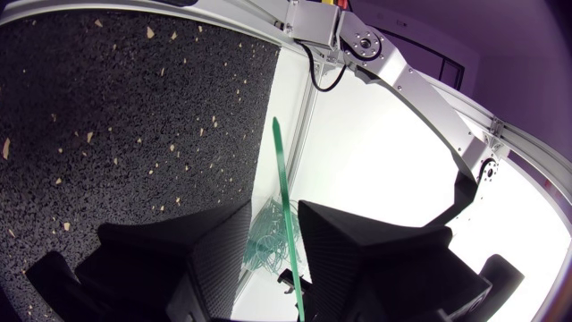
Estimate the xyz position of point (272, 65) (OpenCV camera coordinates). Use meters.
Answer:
(-0.008, -0.127, 0.286)

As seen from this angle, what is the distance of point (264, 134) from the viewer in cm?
40.0

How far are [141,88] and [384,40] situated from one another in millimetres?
246

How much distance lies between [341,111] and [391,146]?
22.0 cm

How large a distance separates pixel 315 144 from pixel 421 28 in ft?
8.404

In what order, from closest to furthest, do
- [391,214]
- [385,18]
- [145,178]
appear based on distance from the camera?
[145,178] < [391,214] < [385,18]

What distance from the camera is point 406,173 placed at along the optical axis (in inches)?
25.42

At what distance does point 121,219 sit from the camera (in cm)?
11.0

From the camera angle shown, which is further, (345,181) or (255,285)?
(345,181)

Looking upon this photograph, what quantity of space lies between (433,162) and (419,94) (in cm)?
57.4

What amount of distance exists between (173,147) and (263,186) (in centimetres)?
38.7

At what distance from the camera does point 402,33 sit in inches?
75.50

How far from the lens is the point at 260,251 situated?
19.02 inches

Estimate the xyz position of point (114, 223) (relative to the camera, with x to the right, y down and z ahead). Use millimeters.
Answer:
(-116, 52, 104)

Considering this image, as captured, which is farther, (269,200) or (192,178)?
(269,200)

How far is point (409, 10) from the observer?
68.22 inches

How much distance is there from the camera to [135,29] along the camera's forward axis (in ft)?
0.258

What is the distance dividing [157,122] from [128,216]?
0.075m

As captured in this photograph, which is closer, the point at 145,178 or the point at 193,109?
the point at 145,178

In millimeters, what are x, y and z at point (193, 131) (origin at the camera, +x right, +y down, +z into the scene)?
(-75, -18, 171)

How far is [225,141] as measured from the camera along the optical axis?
0.235 metres

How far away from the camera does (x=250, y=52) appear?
0.702 feet

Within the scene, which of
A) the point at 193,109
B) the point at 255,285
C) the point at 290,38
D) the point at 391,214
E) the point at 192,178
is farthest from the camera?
the point at 391,214
